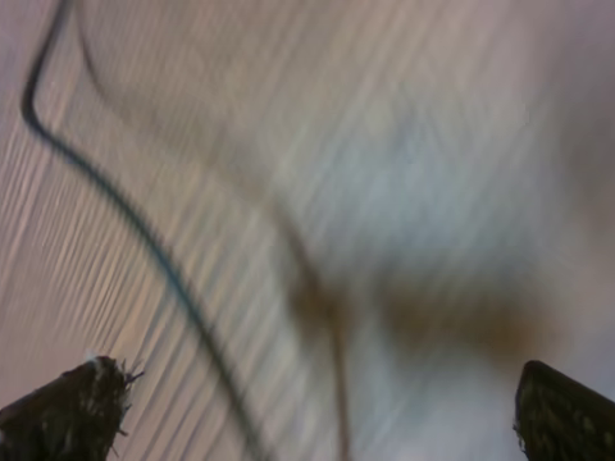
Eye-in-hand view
Which is the closer of the two, the surface at [308, 86] or the surface at [486, 85]? Tell me briefly. Answer: Closer: the surface at [486, 85]
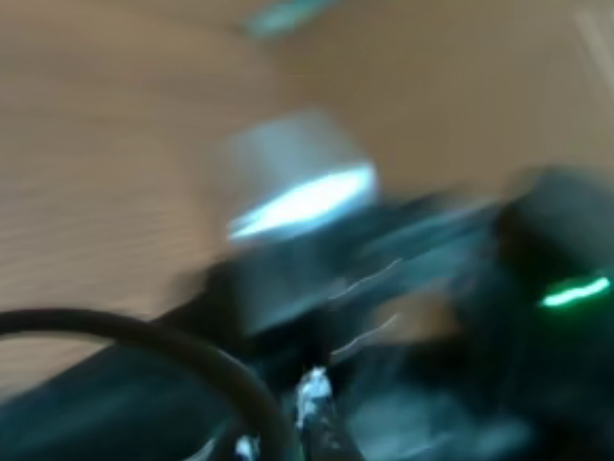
Which is the closer of the two, the surface at [568, 122] or the surface at [13, 359]? Tell me briefly. Answer: Closer: the surface at [13, 359]
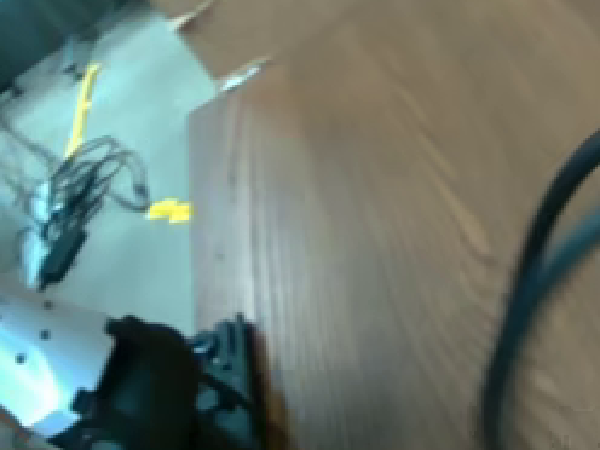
Which is the closer of the two, the surface at [240, 306] or the surface at [146, 170]? Tell me briefly. Answer: Closer: the surface at [240, 306]
